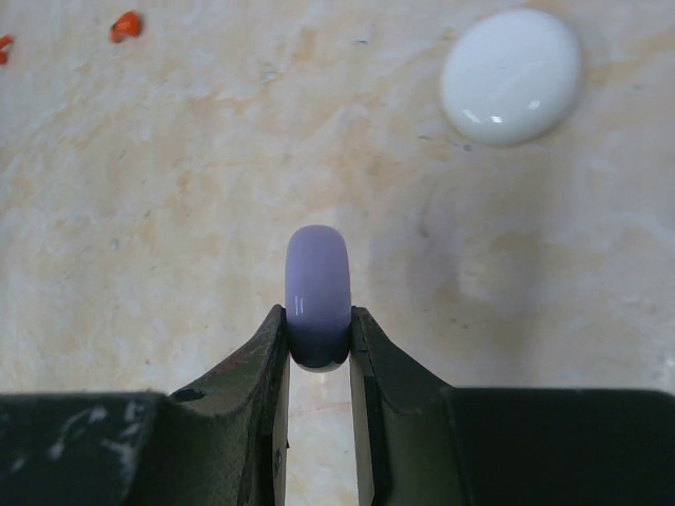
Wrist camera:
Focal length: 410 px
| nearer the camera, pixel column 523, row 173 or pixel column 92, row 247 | pixel column 523, row 173 |
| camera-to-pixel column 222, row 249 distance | 0.25 metres |
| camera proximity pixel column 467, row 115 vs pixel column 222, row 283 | pixel column 467, row 115 |
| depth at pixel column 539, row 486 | 0.03 metres |
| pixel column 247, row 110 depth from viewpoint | 0.24 metres |
